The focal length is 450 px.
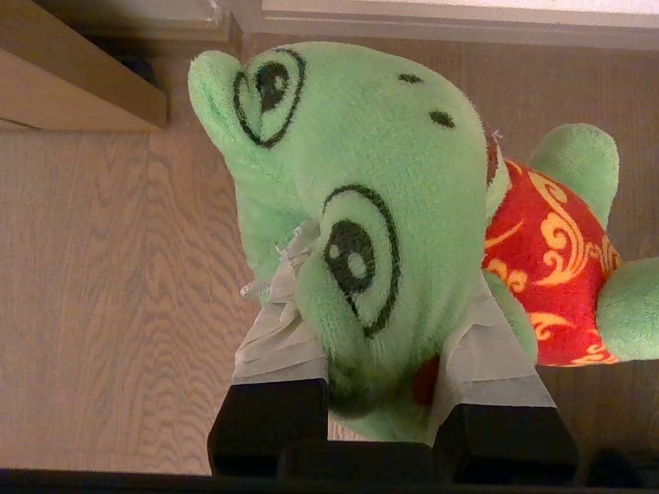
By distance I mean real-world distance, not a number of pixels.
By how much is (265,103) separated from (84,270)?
539 millimetres

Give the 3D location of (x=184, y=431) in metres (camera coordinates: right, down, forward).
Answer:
(-0.189, 0.240, 0.574)

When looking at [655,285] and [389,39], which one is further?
[389,39]

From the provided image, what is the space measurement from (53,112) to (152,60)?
0.465 ft

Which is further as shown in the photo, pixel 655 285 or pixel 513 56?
pixel 513 56

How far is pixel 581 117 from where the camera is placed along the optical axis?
53.3 cm

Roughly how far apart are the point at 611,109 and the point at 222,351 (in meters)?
0.558

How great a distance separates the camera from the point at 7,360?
57.8 centimetres

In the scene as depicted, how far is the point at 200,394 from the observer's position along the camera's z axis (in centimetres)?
56.8

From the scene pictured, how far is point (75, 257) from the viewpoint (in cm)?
55.9

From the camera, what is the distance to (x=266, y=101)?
0.112m

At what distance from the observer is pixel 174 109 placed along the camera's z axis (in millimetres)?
539

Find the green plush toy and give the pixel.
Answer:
(384, 205)

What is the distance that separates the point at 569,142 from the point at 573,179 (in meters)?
0.014

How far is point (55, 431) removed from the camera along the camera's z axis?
584mm

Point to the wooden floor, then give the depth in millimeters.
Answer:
(27,288), 567 millimeters

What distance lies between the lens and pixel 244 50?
1.763 ft

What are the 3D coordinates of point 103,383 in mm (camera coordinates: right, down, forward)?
(-294, 177, 573)
